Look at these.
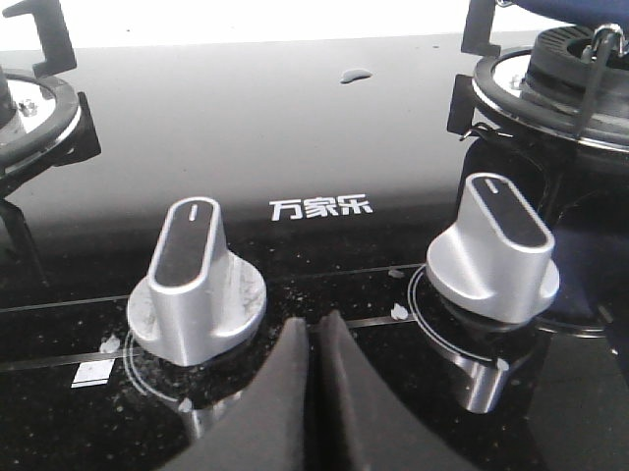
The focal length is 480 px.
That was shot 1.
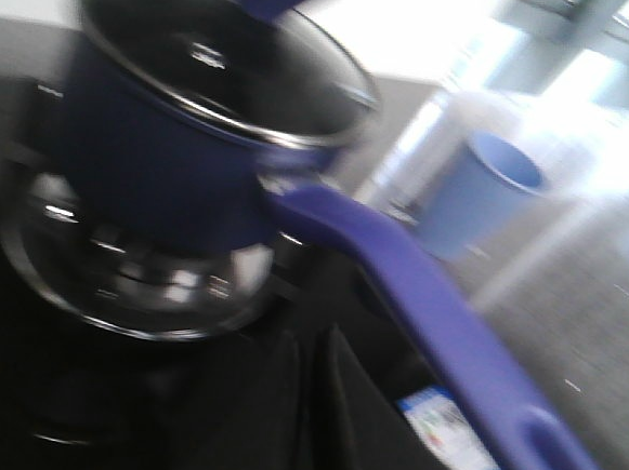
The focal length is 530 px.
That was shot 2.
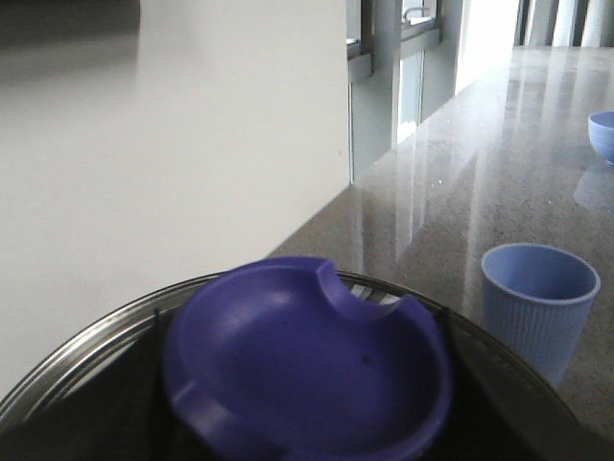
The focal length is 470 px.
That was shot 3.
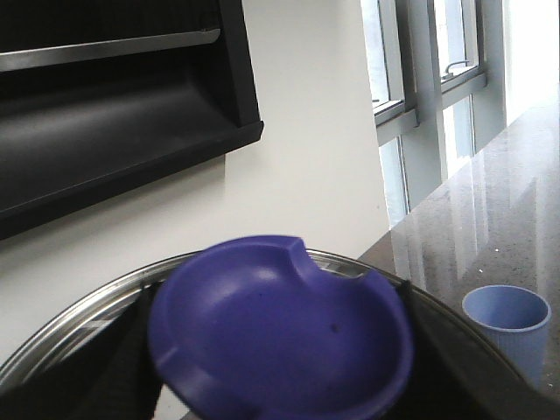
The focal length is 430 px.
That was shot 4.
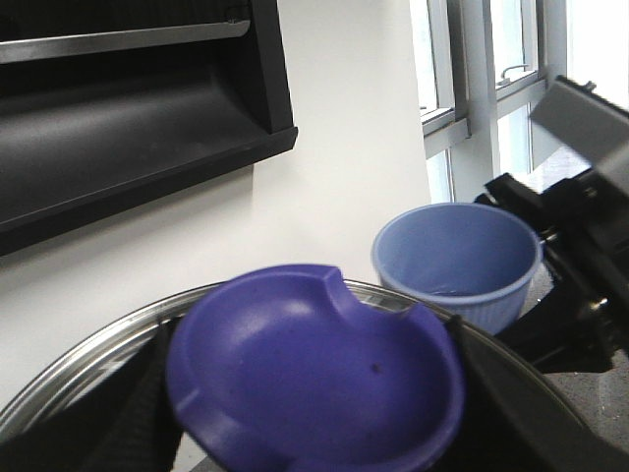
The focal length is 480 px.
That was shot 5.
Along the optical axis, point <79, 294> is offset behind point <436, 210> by 134 mm.
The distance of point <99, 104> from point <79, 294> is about 161 mm.
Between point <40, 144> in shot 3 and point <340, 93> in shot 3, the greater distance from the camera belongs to point <340, 93> in shot 3.
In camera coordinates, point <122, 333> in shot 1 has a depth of 171 mm.
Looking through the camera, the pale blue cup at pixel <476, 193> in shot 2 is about 447 mm away.
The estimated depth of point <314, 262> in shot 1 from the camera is 202 mm.
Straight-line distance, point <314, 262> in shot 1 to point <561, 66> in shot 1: 223 mm.
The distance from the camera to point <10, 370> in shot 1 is 158 mm.
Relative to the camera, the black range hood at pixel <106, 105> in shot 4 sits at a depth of 412 mm.
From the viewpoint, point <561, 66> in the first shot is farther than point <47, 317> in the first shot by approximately 134 mm.
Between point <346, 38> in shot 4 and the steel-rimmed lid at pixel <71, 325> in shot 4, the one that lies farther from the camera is point <346, 38> in shot 4.
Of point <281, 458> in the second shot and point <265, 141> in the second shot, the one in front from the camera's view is point <281, 458> in the second shot.
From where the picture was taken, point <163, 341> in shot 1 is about 142 mm away.
